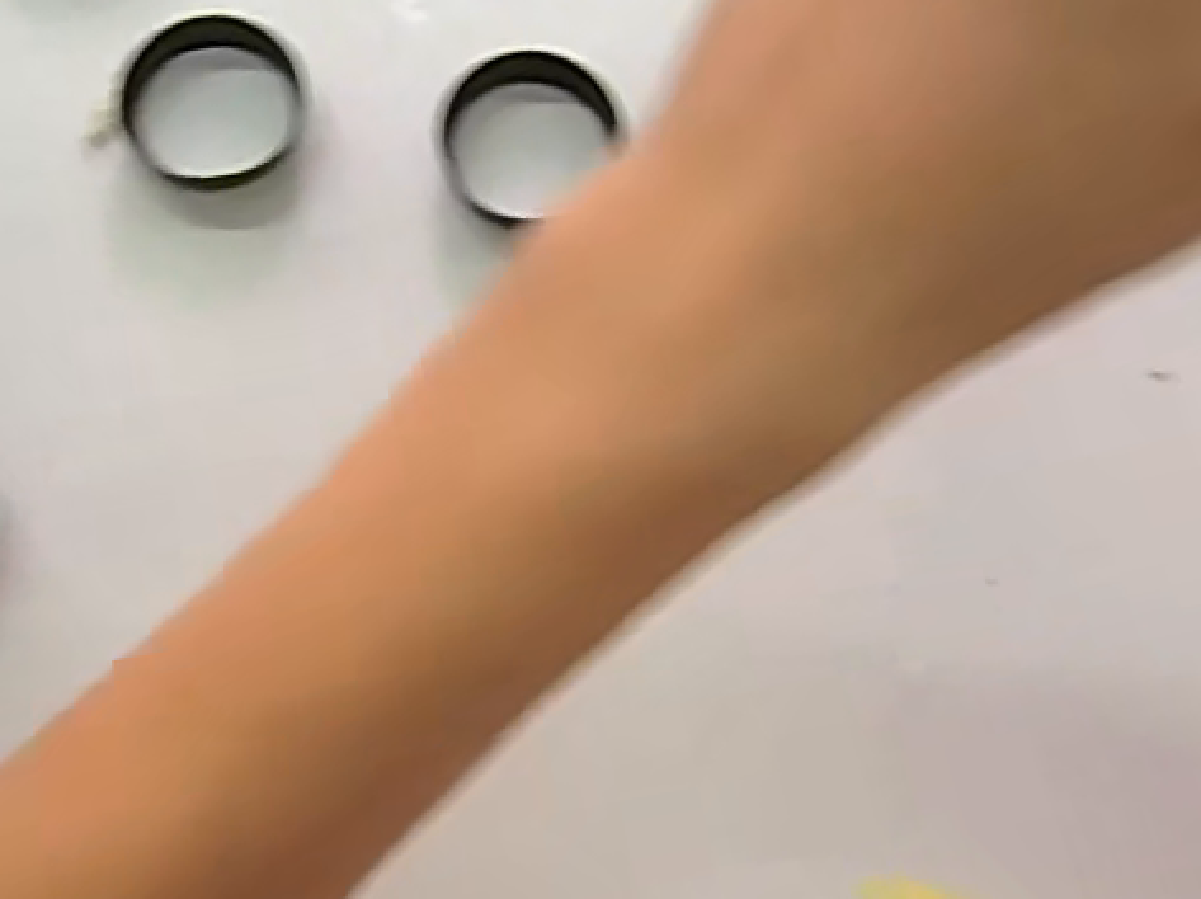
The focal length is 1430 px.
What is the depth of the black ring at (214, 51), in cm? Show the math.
Edge pixels: (114, 105), (305, 105)
Actual span ≈ 4.6 cm
Apparent span = 305 − 114 = 191 px
Distance = focal length × actual span ÷ apparent span = 1430 × 4.6 ÷ 191 = 34.4 cm
